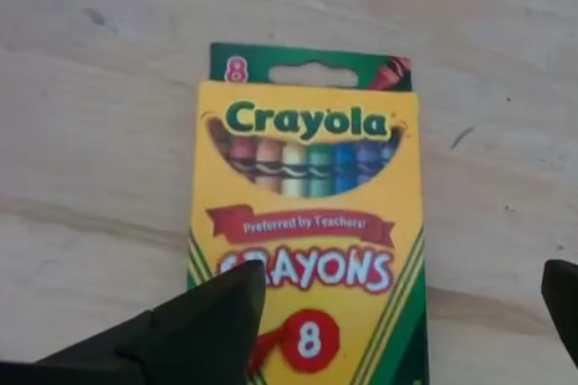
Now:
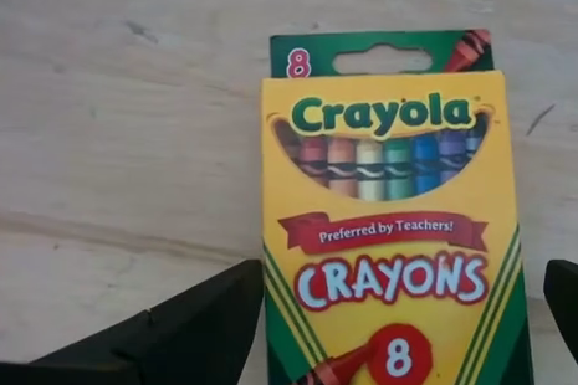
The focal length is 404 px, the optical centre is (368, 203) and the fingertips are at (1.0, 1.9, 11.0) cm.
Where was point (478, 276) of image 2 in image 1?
[384, 269]
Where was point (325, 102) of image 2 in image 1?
[257, 106]
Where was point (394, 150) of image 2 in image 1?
[317, 154]
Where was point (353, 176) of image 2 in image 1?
[278, 174]
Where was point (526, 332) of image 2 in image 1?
[424, 319]
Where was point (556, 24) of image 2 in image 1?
[477, 58]
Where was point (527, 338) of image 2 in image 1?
[425, 324]
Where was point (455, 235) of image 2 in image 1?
[366, 232]
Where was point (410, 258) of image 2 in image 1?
[325, 251]
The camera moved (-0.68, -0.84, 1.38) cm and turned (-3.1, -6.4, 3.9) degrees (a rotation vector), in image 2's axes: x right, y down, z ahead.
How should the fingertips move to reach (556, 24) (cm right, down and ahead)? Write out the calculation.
Match in image 1: (477, 58)
Lens distortion: small
With the camera's turn undone = (477, 58) rotated by (3.1, 6.4, -3.9) degrees = (518, 18)
Disparity in x = 518 - 556 = -38 px
Pixels from centre = 518 - 368 = 150 px
Depth = (focal length * move right - pixels from centre * move ahead) / disparity = (404 * (-0.68) - 150 * 1.38) / (-38) = (-274.72 - 207) / (-38) = -481.72 / (-38) = 12.7 cm
Right of the camera = (x - centre x) * depth / focal length = (556 - 368) * 12.7 / 404 = 5.9 cm
Down from the camera = (y - centre y) * depth / focal length = (24 - 203) * 12.7 / 404 = -5.6 cm
Offset = (right, down, depth) - fingertips = (5.9, -5.6, 12.7) - (1.0, 1.9, 11.0) = (4.9, -7.5, 1.7) cm
Would closing now pinch that exact spot? no
